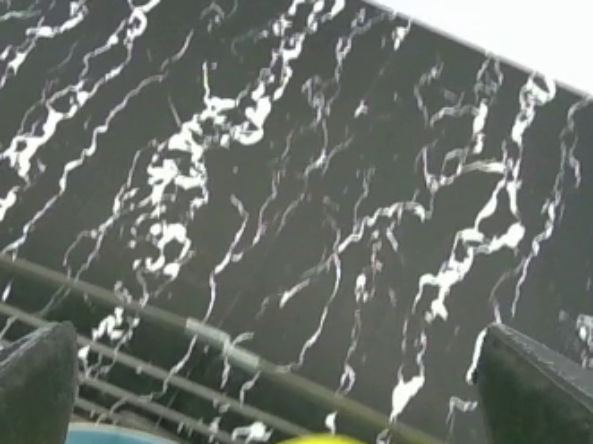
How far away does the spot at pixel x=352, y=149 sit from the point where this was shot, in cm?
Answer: The spot at pixel x=352, y=149 lies at roughly 56.2 centimeters from the camera.
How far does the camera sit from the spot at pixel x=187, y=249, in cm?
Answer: From where the picture was taken, the spot at pixel x=187, y=249 is about 48.8 centimeters away.
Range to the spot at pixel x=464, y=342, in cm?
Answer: The distance from the camera to the spot at pixel x=464, y=342 is 48.0 centimeters.
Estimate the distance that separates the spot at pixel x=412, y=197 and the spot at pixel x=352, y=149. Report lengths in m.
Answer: The distance of the spot at pixel x=412, y=197 from the spot at pixel x=352, y=149 is about 0.063 meters.
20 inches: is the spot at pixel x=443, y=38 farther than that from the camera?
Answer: yes
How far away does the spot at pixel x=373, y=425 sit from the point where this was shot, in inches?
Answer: From the lens, the spot at pixel x=373, y=425 is about 17.2 inches away.
